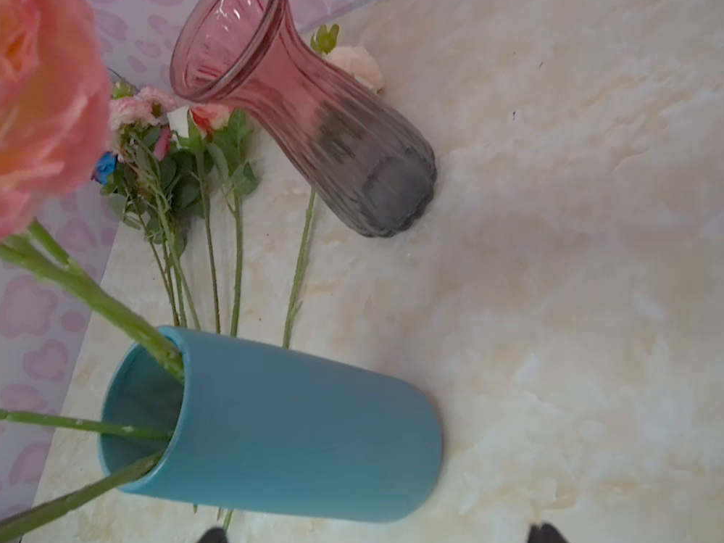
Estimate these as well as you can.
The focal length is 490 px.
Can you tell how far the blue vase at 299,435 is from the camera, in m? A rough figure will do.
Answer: About 0.25 m.
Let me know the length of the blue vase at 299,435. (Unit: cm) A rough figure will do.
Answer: I'd say 22 cm.
